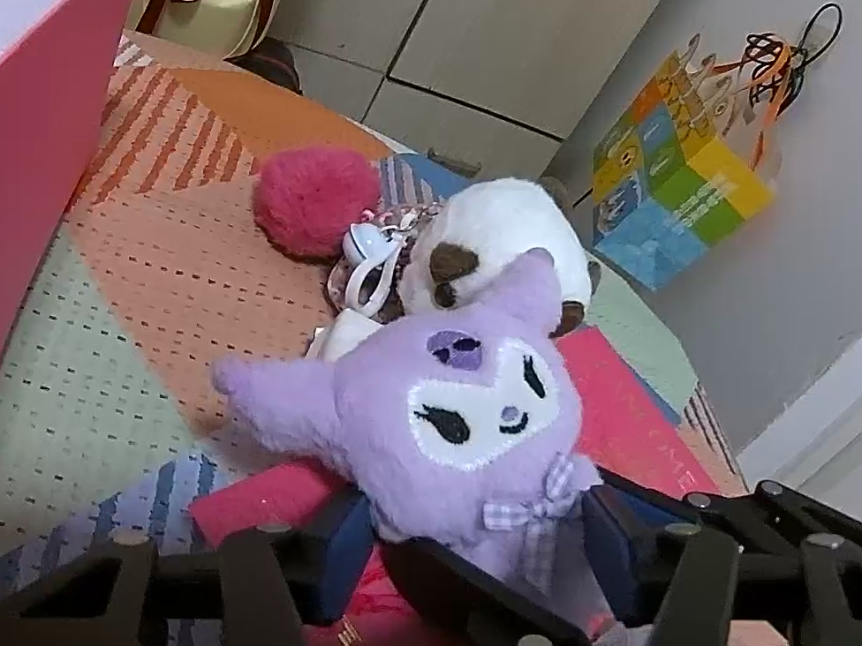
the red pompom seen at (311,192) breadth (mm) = 56
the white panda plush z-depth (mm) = 232
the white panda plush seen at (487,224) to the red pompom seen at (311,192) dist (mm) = 87
